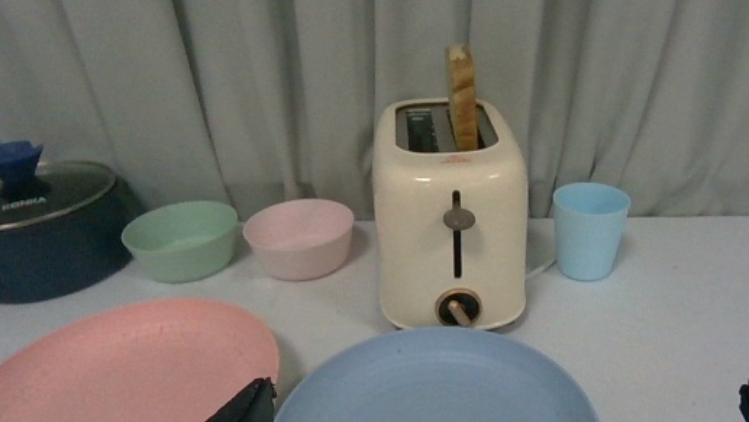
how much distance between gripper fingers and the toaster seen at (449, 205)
The toaster seen at (449, 205) is 35.6 cm away.

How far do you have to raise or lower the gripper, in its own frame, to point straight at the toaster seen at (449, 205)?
The gripper should go 12.5 cm down.

